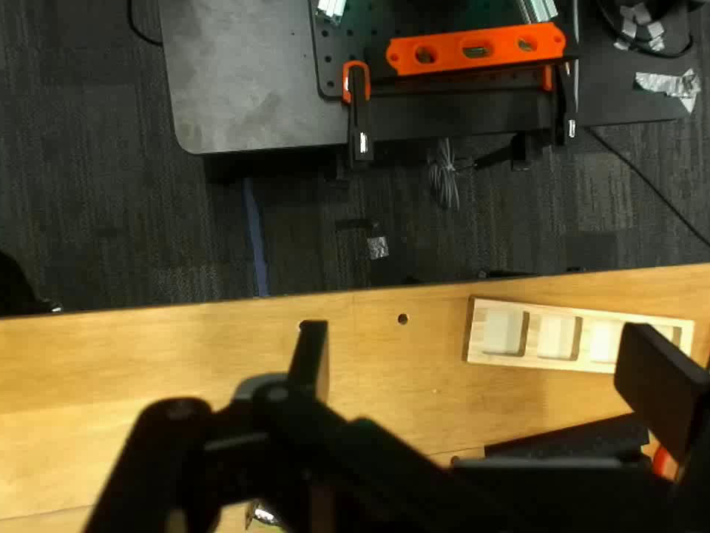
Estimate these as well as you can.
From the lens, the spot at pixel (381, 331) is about 446 millimeters away.
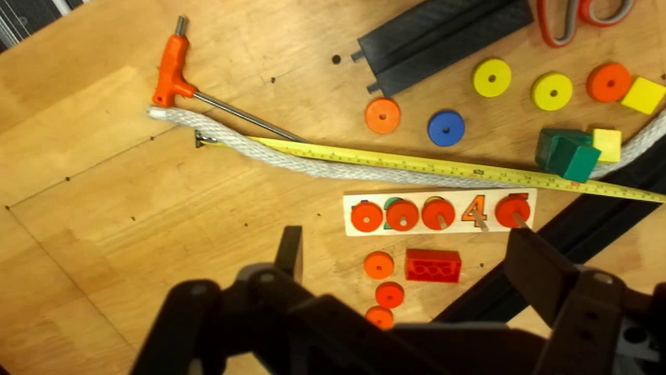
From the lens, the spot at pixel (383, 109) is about 401 millimeters away.
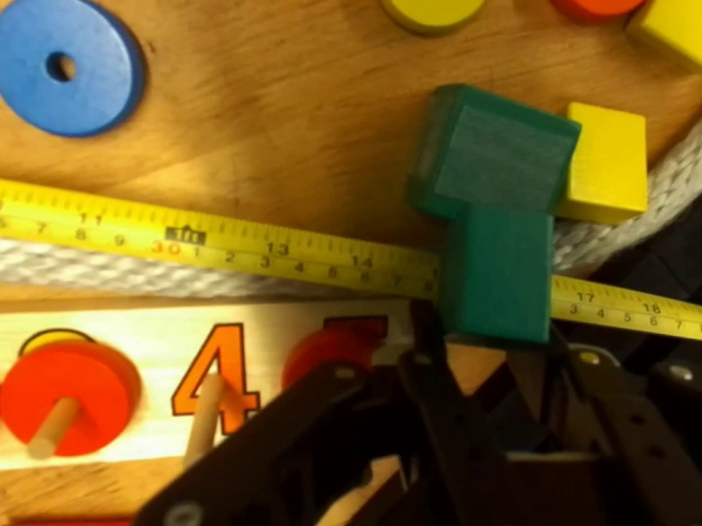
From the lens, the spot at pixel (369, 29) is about 164 millimeters away.
